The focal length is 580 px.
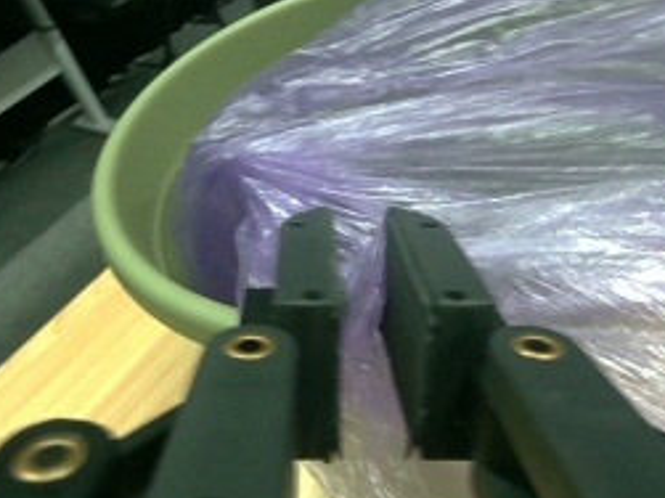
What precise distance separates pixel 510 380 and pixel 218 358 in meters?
0.04

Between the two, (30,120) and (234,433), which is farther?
(30,120)

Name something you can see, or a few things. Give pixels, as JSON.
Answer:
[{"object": "film", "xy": [570, 133]}]

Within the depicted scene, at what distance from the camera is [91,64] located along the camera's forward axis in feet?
6.86

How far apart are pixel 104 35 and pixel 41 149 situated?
1.593 ft

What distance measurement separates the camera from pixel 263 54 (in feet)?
0.88

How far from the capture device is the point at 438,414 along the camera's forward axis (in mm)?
87

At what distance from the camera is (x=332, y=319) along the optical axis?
8.4 centimetres

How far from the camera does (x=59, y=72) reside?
1.87 metres

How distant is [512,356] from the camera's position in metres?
0.07

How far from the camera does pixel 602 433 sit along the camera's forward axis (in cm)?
6.2

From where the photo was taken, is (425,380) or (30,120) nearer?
(425,380)

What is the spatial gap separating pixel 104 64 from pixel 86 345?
6.599 ft

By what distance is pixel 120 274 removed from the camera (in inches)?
6.39

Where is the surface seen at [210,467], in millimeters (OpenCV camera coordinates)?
(-12, 21, 56)

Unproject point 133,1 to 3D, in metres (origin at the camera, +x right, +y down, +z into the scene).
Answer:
(-0.604, -0.754, 1.717)

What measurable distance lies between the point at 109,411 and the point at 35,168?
1840 mm

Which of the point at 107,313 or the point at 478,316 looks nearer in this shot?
the point at 478,316
